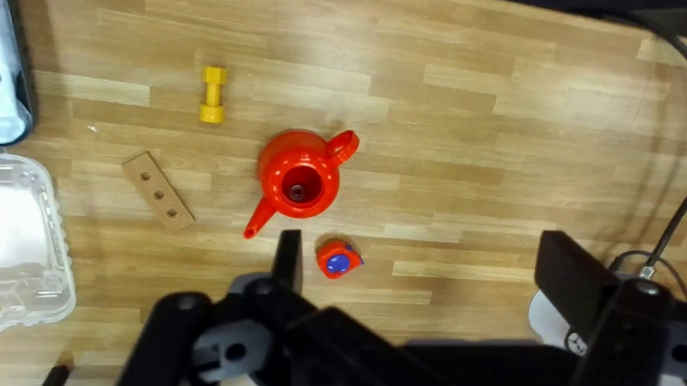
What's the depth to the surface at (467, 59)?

59.3 centimetres

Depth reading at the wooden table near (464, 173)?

65.9 centimetres

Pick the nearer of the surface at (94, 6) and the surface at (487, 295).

The surface at (94, 6)

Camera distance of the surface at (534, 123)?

64.7 centimetres

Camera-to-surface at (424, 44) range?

57.5 centimetres

